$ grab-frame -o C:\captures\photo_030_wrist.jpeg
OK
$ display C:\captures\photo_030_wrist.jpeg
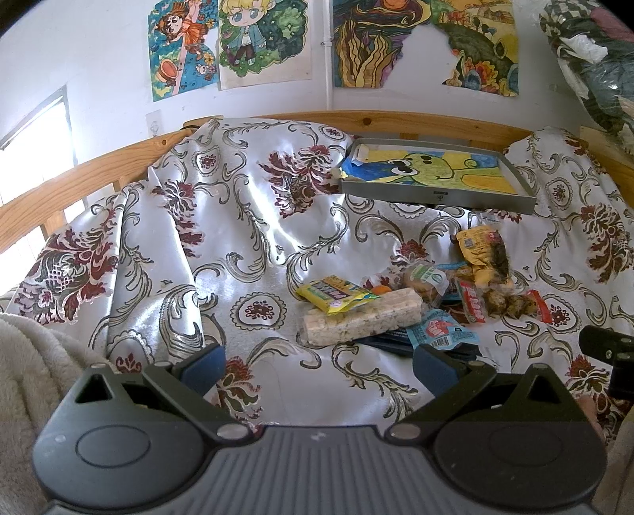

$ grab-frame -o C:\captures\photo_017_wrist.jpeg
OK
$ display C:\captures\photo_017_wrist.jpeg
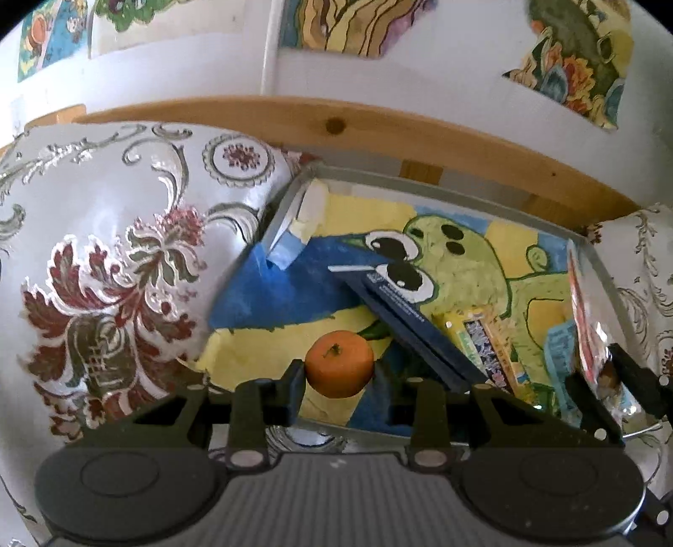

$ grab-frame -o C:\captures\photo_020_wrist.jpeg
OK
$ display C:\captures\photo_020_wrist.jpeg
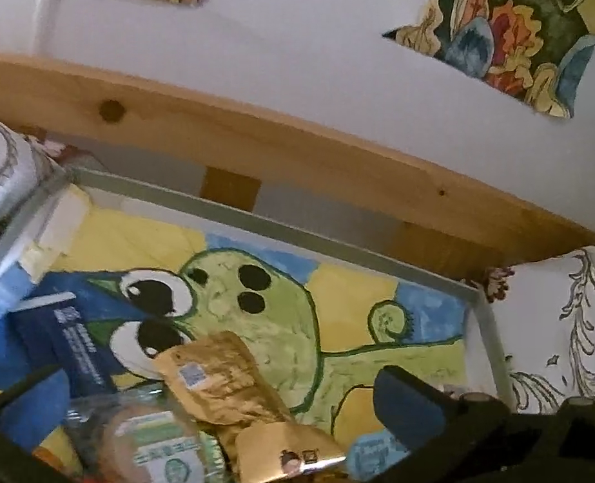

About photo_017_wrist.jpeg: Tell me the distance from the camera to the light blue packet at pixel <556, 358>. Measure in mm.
Depth: 206 mm.
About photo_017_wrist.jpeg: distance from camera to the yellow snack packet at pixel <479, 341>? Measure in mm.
Approximately 211 mm.
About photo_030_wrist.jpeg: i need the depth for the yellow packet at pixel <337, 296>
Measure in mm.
Depth: 304 mm.
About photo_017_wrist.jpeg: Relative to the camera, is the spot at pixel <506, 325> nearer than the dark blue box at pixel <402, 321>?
no
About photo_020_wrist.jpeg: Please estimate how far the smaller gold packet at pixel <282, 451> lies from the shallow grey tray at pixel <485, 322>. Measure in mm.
Around 219 mm.
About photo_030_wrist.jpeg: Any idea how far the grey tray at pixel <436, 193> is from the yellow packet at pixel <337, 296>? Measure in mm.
Roughly 273 mm in a straight line.
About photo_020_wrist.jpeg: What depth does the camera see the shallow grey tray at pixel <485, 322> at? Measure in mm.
It's 368 mm away.
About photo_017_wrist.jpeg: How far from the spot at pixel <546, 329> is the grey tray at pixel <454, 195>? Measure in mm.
About 172 mm apart.
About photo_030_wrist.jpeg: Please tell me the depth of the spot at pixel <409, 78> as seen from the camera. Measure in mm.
About 620 mm.
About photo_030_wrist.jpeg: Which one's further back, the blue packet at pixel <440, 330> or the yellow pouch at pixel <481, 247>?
The yellow pouch, I'd say.
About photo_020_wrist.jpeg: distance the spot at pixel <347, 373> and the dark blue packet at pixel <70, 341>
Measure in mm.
Roughly 183 mm in a straight line.
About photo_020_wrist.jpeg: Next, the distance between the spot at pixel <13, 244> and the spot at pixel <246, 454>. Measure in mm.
They're about 198 mm apart.
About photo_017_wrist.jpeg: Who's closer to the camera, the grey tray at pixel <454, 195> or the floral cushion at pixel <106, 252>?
Looks like the floral cushion.
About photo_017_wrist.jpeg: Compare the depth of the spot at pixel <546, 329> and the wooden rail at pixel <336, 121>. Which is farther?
The wooden rail at pixel <336, 121> is more distant.
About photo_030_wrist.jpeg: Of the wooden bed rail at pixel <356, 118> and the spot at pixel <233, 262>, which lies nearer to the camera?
Closer: the spot at pixel <233, 262>
